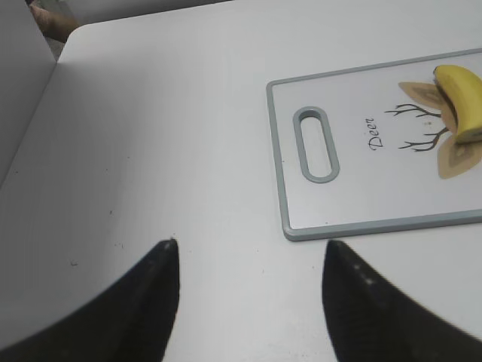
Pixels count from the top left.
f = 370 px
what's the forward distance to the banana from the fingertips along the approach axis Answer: 29.7 cm
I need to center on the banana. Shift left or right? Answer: right
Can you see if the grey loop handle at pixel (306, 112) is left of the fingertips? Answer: no
